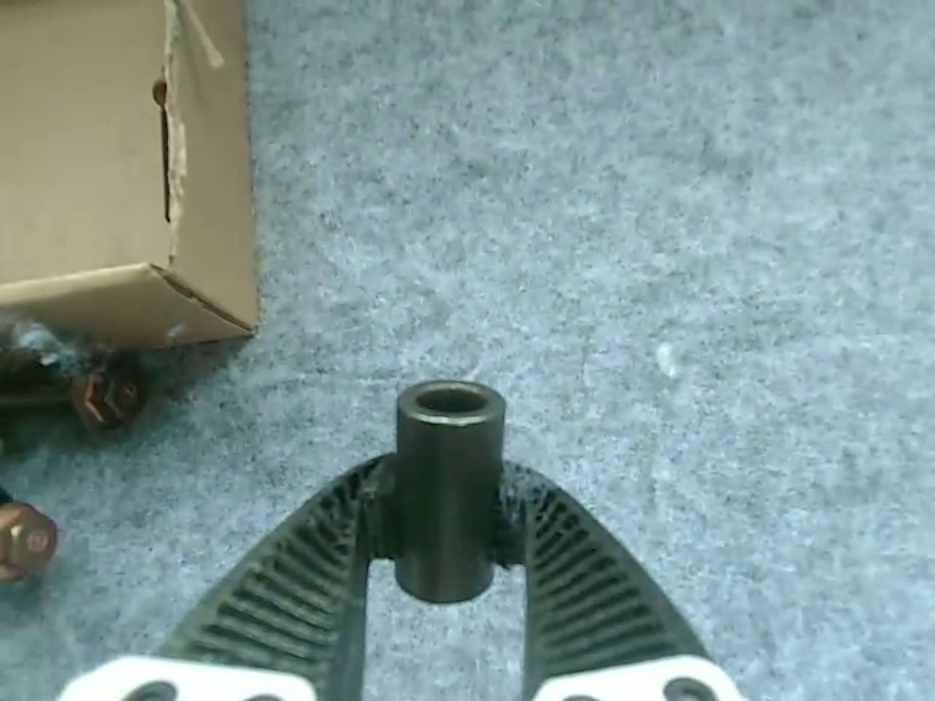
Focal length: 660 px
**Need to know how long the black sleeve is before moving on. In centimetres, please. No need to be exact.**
around 4cm

